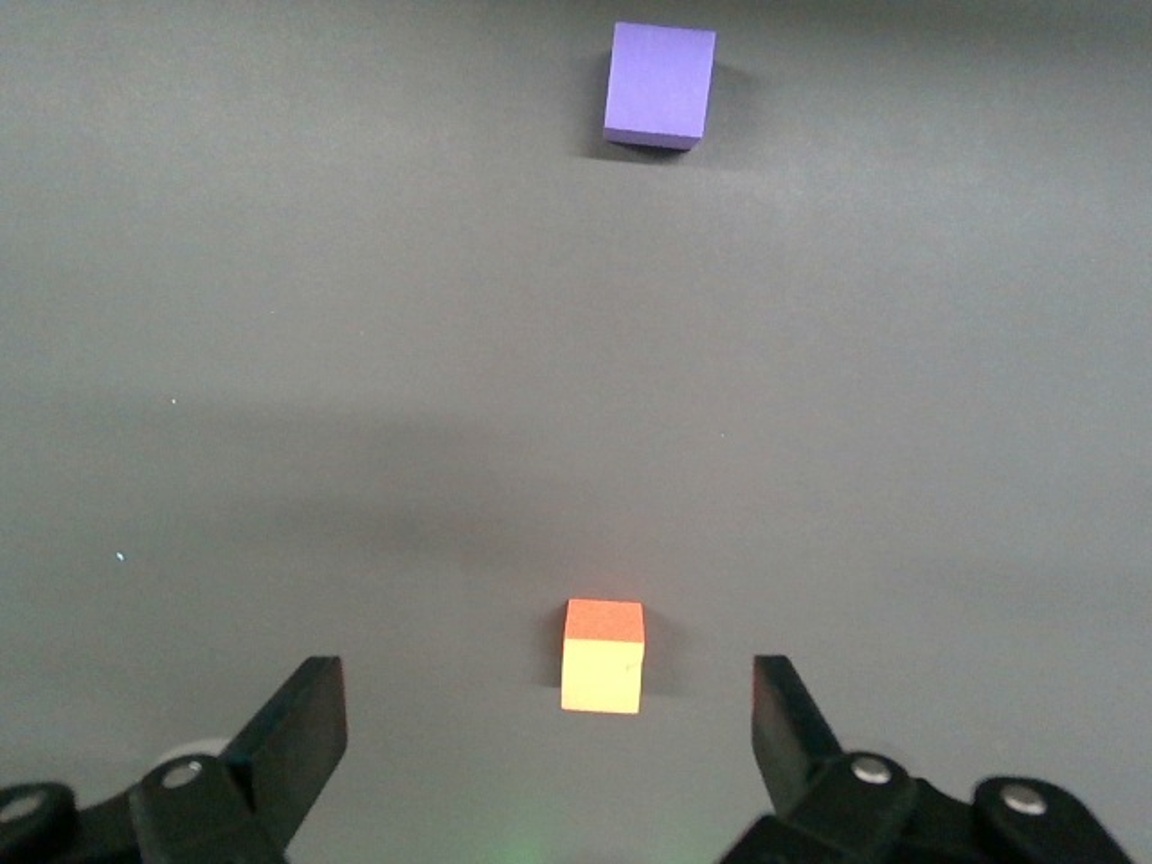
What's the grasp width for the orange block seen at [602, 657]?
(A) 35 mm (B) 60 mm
(B) 60 mm
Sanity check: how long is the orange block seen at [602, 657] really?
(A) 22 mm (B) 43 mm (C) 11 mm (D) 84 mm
(D) 84 mm
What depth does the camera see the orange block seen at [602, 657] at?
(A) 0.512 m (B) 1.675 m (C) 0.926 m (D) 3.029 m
(A) 0.512 m
